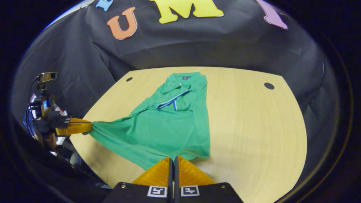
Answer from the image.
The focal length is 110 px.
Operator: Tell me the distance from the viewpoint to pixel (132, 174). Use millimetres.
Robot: approximately 216 mm
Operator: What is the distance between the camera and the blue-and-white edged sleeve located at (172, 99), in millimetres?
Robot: approximately 402 mm
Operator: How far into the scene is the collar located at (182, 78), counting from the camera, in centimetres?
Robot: approximately 53.5 cm
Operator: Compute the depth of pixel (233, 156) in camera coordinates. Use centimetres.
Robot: approximately 21.5 cm
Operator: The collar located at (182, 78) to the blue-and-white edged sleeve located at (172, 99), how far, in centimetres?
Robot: approximately 18.7 cm
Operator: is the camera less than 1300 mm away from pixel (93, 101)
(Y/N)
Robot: Y
